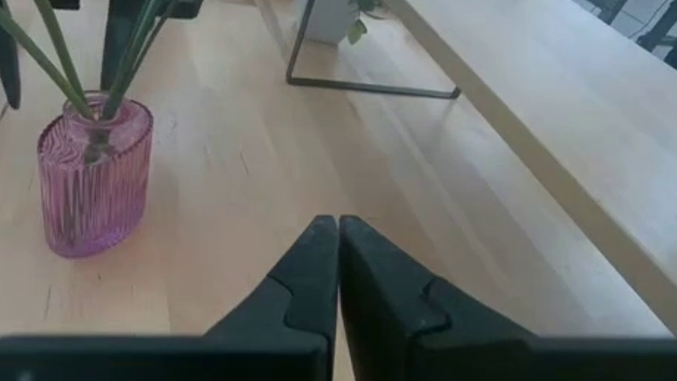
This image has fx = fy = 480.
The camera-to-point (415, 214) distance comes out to 37.3 cm.
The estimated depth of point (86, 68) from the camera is 37.1 cm.
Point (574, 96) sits 24.6 cm from the camera.
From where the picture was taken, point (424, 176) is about 41.5 cm away.
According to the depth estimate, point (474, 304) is 6.9 cm from the camera.
